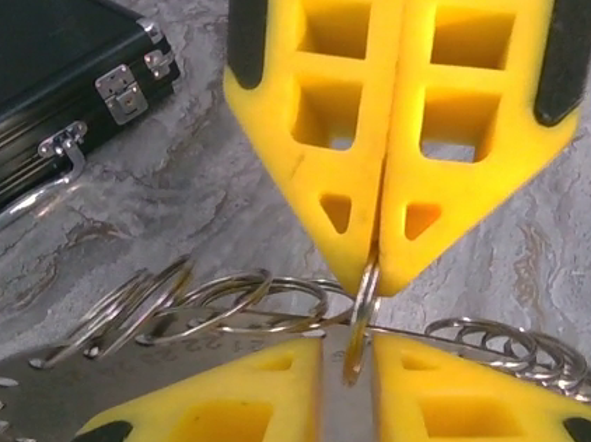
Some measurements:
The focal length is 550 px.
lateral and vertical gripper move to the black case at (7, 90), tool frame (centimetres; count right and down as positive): [-22.6, 4.4]
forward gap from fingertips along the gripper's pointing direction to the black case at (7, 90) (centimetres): 28.1
